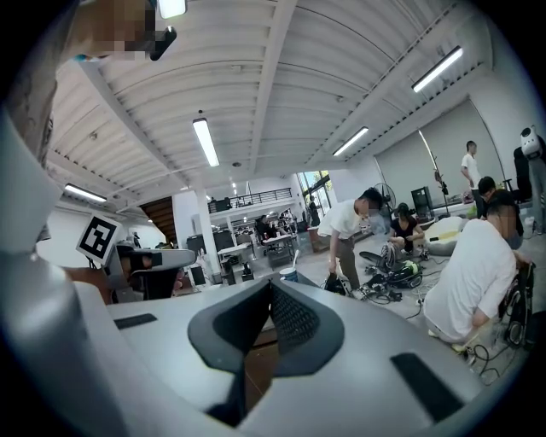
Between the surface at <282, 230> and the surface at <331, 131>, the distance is 2.9 metres.
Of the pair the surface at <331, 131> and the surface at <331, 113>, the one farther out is the surface at <331, 131>.
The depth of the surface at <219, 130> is 2.0 metres.
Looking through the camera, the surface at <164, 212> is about 3.7 metres away.
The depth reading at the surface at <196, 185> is 3.3 metres.
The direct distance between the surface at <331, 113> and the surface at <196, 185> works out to 3.8 metres.
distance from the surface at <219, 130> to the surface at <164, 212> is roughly 3.6 metres
